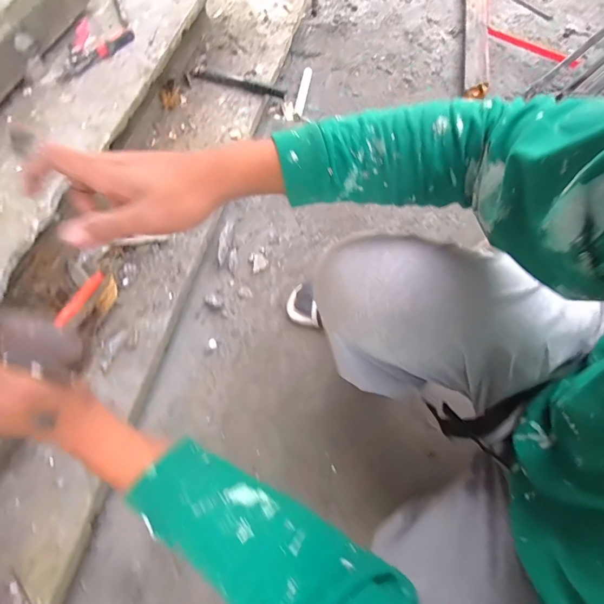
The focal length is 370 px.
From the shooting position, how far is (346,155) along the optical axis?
312mm

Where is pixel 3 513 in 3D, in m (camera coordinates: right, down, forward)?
(-0.516, 0.365, 0.636)

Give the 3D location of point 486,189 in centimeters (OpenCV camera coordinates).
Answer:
(15.0, -9.2, 29.9)

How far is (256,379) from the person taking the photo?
0.792m

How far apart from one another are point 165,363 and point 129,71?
71.8 cm

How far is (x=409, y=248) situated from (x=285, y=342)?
0.515 metres

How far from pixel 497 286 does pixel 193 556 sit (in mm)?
363

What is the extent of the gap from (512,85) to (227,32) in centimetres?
96.8

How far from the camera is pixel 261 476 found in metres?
0.707

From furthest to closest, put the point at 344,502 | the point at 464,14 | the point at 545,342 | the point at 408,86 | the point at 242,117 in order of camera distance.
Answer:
the point at 464,14, the point at 408,86, the point at 242,117, the point at 344,502, the point at 545,342

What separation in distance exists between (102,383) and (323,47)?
132.2cm

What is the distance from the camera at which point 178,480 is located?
29.9 centimetres

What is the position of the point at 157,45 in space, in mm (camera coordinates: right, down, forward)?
(-370, -657, 944)

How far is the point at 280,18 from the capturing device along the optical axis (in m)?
1.249

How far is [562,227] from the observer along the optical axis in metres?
0.221

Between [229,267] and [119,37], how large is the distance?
63.4cm

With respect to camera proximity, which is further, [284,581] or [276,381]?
[276,381]

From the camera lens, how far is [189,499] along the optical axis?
0.295 metres

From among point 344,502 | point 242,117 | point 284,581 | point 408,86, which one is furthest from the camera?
point 408,86

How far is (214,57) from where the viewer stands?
46.13 inches

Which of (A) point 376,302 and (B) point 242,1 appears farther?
(B) point 242,1

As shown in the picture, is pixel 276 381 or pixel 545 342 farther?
pixel 276 381

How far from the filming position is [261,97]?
1.066 metres
